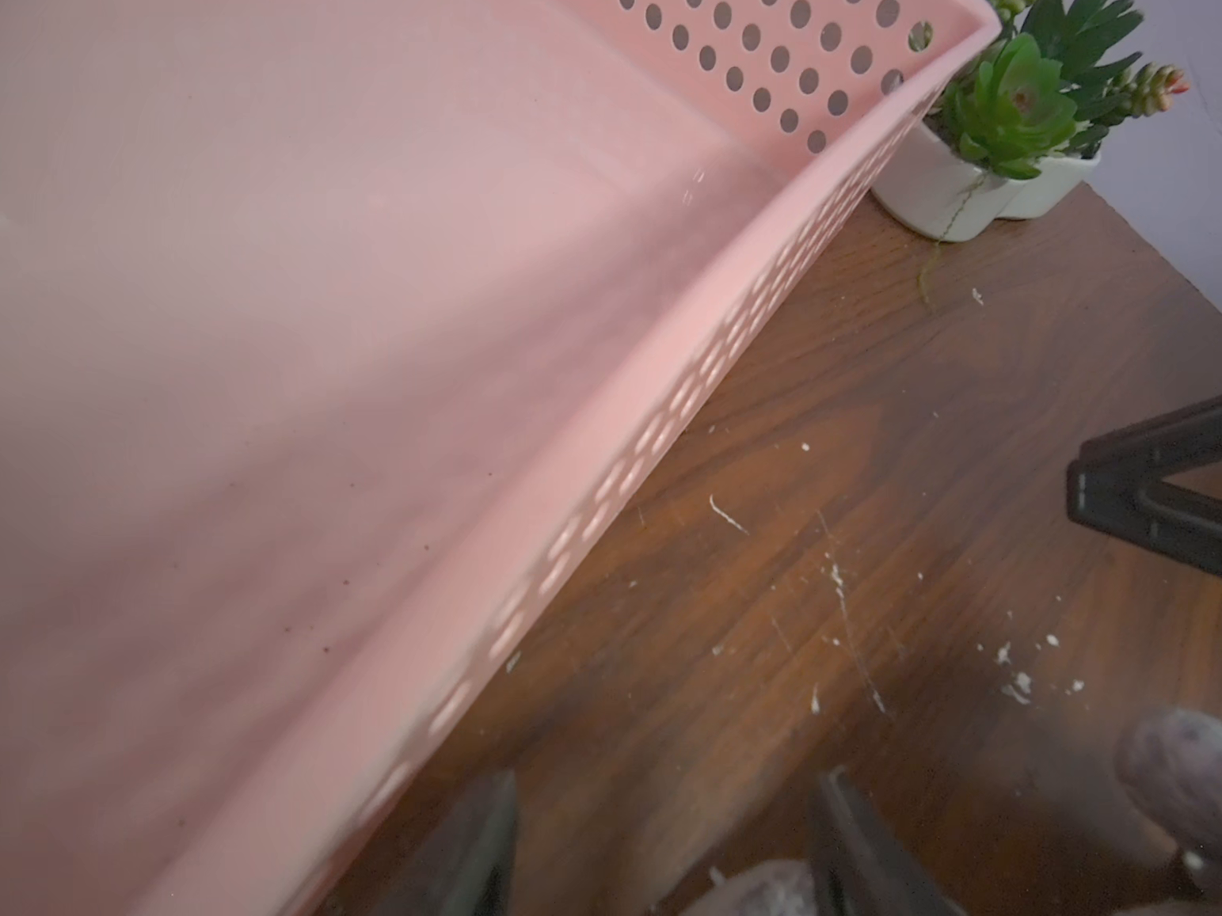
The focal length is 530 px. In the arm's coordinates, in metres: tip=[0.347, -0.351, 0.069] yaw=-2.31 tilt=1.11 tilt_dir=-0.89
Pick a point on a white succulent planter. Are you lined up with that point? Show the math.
White succulent planter: at (927, 185)
Where the gripper would land if lowered straight down: (598, 786)
Gap right in the image ≈ 0.151 m
Gap up in the image ≈ 0.255 m
Image right, in the arm's axes = (cos(yaw), sin(yaw)) = (cos(-2.31), sin(-2.31)) = (-0.674, -0.739)
Image up, in the arm's axes = (-sin(yaw), cos(yaw)) = (0.739, -0.674)
Move = gap right × image right + gap up × image up = 0.151 × (-0.674, -0.739) + 0.255 × (0.739, -0.674) = (0.087, -0.283) m
New position = tip + move = (0.347, -0.351) + (0.087, -0.283) = (0.434, -0.634) m
Length of the move = √(0.087² + (-0.283)²) = 0.296 m
Lined up (within 0.02 m)? 0.296 ≥ 0.02, so no
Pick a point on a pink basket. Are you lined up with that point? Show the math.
Pink basket: at (347, 251)
Where the gripper would land if lowered straight down: (598, 786)
Gap right in the image ≈ -0.094 m
Gap up in the image ≈ 0.134 m
Image right, in the arm's axes = (cos(yaw), sin(yaw)) = (cos(-2.31), sin(-2.31)) = (-0.674, -0.739)
Image up, in the arm's axes = (-sin(yaw), cos(yaw)) = (0.739, -0.674)
Move = gap right × image right + gap up × image up = -0.094 × (-0.674, -0.739) + 0.134 × (0.739, -0.674) = (0.162, -0.021) m
New position = tip + move = (0.347, -0.351) + (0.162, -0.021) = (0.509, -0.372) m
Length of the move = √(0.162² + (-0.021)²) = 0.163 m
Lined up (within 0.02 m)? 0.163 ≥ 0.02, so no
